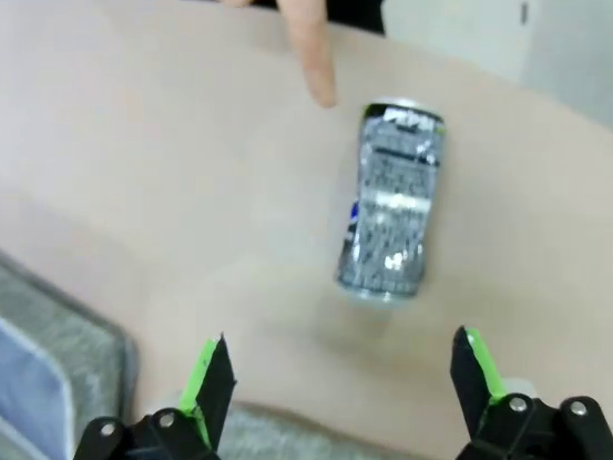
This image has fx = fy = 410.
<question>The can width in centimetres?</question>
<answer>It measures about 4.2 cm.</answer>
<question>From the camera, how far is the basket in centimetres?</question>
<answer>About 22.3 cm from the camera.</answer>
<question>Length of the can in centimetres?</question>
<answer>It's 10.7 cm long.</answer>
